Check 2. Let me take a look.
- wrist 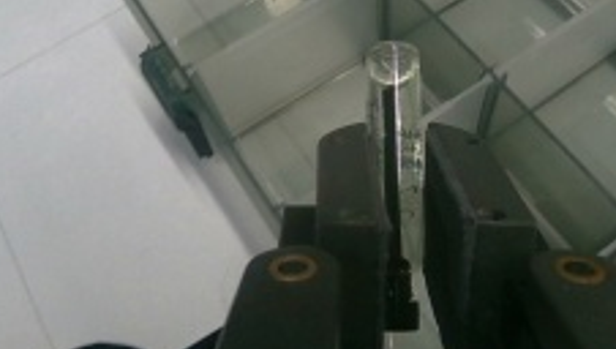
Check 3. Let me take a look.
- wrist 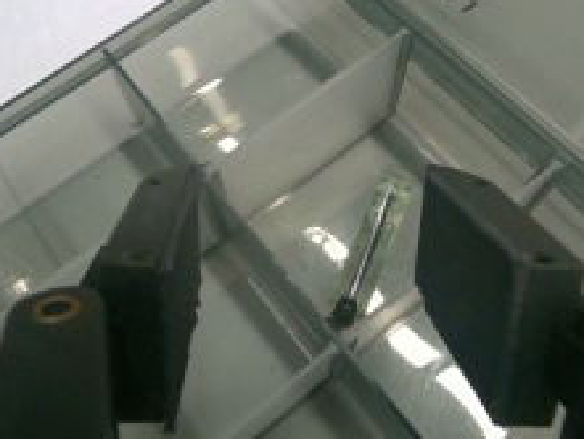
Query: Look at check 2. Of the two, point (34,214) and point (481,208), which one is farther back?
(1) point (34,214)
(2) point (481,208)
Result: 1
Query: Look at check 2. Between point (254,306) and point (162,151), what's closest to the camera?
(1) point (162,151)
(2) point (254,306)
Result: 2
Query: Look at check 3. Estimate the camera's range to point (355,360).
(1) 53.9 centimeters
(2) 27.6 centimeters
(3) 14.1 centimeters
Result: 3
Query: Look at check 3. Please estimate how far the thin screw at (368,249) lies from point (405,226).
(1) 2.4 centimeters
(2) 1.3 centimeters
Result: 2
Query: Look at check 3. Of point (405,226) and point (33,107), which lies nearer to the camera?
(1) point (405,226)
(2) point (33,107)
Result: 2
